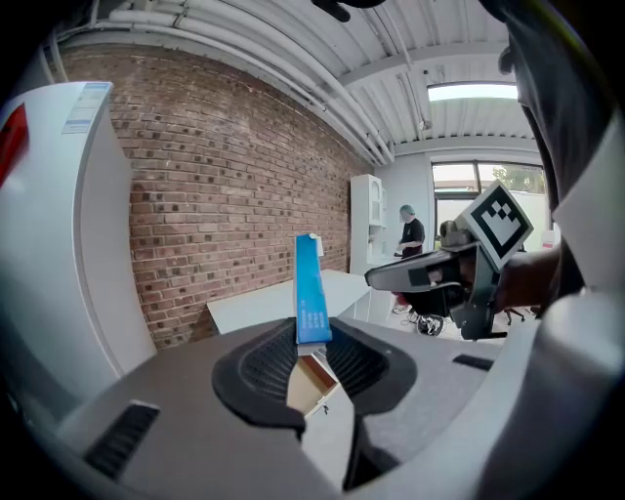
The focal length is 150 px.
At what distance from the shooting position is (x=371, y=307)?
164.5 centimetres

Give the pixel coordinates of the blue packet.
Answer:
(311, 291)

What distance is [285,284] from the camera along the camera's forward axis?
1164 mm

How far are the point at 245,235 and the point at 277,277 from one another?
436mm

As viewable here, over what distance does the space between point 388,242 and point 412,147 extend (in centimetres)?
191.4

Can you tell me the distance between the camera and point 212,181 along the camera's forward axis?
73.2 cm

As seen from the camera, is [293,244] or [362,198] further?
[362,198]

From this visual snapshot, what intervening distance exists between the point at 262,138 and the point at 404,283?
1256mm

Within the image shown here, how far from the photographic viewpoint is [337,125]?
59.13 inches

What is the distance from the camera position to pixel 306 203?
52.89 inches

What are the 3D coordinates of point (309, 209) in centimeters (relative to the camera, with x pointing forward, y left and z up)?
(138.2, 0.8, 39.2)

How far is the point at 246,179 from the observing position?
89.2 cm

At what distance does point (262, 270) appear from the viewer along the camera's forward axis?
41.92 inches

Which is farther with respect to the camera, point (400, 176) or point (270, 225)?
point (400, 176)

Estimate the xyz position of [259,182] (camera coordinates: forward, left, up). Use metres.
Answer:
(0.968, 0.361, 0.488)

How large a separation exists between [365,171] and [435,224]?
166.7cm

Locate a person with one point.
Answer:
(409, 235)

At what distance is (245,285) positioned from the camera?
3.179 ft

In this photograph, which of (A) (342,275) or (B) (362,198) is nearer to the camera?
(A) (342,275)
